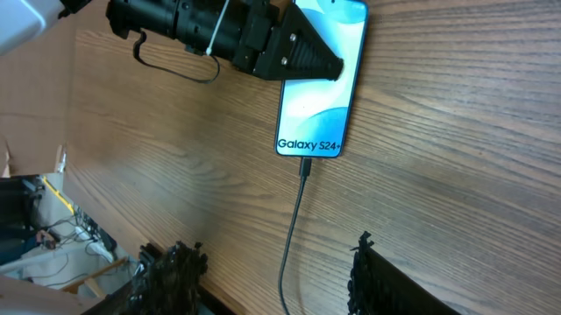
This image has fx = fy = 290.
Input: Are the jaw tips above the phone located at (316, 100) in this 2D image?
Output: nope
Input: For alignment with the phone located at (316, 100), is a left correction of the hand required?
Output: nope
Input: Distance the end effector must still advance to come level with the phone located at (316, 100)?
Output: about 229 mm
